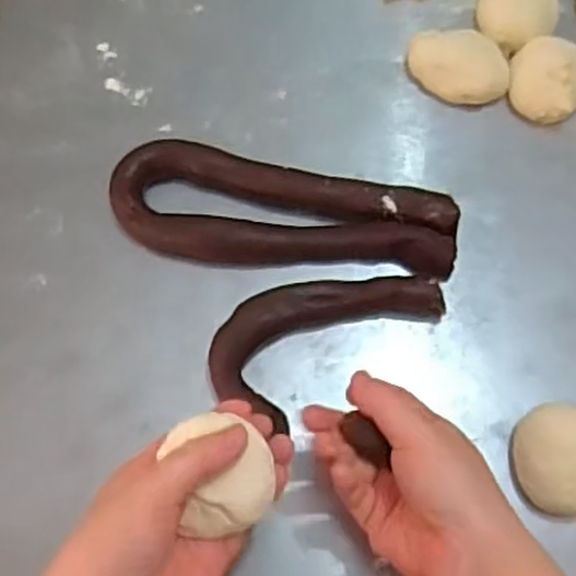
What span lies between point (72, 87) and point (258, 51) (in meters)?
0.151

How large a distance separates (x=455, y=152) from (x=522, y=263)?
0.325 feet

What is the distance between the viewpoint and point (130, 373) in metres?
0.546

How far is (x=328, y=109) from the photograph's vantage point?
63.0 cm

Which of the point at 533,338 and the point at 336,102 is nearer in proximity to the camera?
the point at 533,338

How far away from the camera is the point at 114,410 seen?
539mm

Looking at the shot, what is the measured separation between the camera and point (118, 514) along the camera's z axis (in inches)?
14.63

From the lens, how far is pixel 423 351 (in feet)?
1.846

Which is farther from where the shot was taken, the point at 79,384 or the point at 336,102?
the point at 336,102

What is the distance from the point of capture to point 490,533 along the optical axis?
0.411 meters

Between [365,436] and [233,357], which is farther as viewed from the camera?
[233,357]

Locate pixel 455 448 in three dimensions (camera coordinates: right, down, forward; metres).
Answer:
(0.089, 0.086, 0.442)

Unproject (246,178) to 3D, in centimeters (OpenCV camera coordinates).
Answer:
(-3.0, -8.0, 58.7)

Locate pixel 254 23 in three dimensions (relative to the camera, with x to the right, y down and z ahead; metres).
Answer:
(-0.028, -0.216, 0.654)

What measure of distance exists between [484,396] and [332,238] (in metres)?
0.150

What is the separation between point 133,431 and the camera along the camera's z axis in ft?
1.760

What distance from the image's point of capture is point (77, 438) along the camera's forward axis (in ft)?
1.753

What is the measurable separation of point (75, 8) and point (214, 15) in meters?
0.115

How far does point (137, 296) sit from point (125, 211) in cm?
6.3

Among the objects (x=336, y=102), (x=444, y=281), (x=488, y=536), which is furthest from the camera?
(x=336, y=102)

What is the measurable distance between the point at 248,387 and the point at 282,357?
0.031 meters

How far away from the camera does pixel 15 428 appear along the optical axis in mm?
537

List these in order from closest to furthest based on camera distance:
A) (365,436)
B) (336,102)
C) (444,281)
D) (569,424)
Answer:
1. (365,436)
2. (569,424)
3. (444,281)
4. (336,102)
